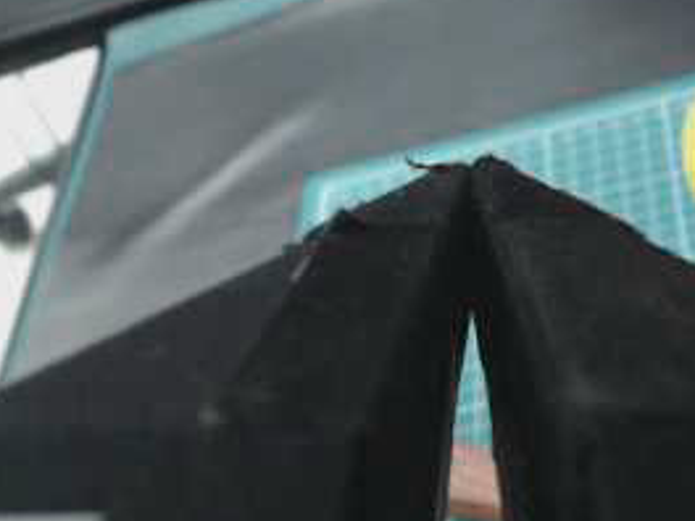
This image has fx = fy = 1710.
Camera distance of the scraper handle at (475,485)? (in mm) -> 505
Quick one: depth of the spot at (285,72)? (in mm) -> 756
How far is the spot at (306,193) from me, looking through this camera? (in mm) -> 688
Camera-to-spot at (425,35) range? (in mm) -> 738
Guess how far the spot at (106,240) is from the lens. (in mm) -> 714
